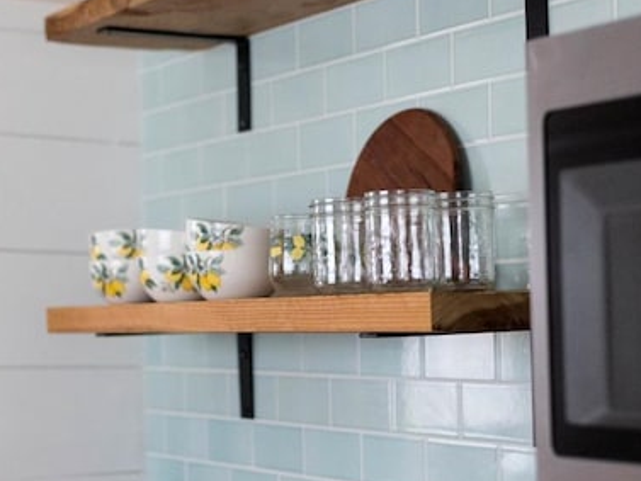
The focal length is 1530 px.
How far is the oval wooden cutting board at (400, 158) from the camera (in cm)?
209.4
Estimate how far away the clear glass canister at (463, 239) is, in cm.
185.3
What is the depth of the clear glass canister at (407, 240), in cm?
183.4
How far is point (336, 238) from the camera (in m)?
1.926
